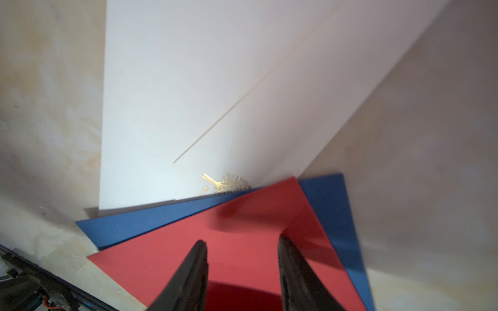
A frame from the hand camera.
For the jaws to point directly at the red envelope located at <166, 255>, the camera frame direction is down.
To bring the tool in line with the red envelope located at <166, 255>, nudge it left.
